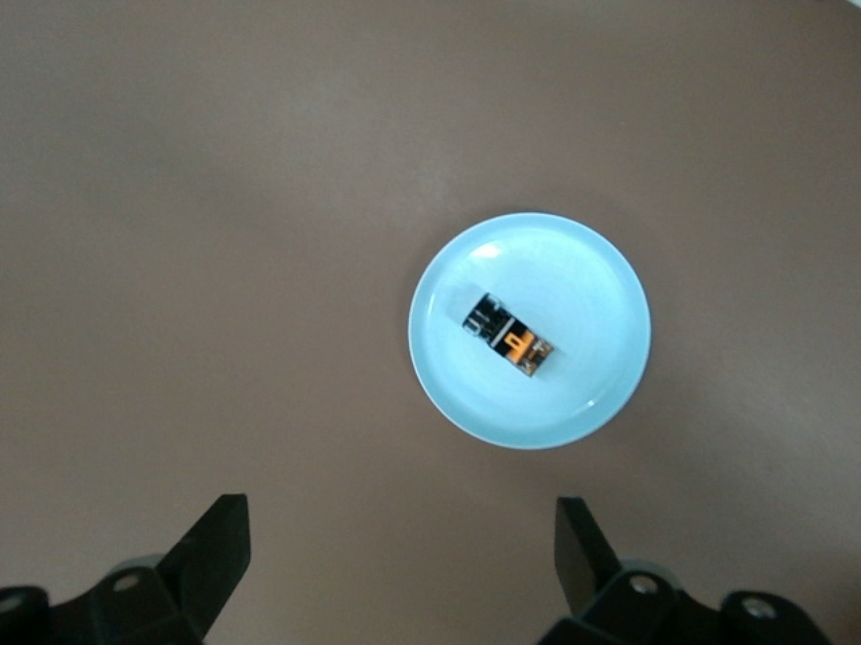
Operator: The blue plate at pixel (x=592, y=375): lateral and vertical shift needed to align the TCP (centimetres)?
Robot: Right by 13.5 cm, up by 0.3 cm.
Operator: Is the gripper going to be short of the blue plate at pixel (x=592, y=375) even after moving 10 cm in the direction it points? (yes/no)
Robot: Yes.
